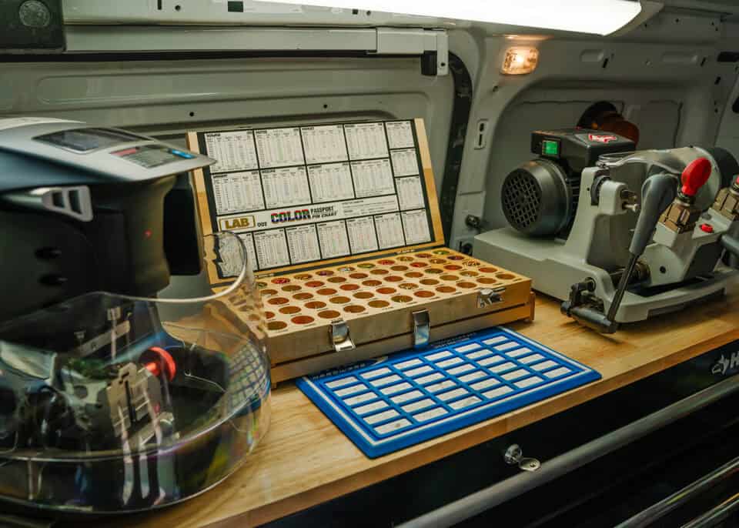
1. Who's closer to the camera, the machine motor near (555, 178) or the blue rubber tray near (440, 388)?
blue rubber tray
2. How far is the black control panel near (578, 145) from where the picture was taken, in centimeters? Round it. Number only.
127
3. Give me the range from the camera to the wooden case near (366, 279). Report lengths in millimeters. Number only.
1183
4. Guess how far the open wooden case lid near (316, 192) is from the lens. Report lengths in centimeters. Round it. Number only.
122
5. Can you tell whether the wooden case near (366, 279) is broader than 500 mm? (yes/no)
No.
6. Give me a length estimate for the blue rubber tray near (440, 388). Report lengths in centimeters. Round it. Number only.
31
